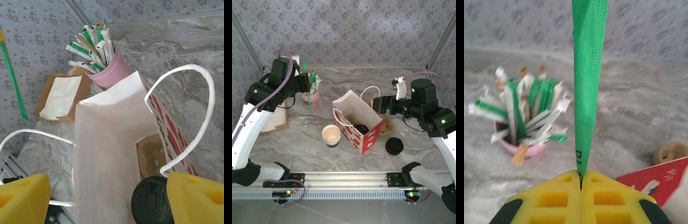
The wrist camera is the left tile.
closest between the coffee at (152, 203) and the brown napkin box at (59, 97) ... the coffee
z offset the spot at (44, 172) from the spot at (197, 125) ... 19.3 cm
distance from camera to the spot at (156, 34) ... 65.1 cm
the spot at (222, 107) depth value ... 42.9 cm
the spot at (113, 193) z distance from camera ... 29.5 cm
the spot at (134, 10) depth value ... 72.9 cm
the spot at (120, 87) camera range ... 26.8 cm
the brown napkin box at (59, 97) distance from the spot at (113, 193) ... 53.6 cm
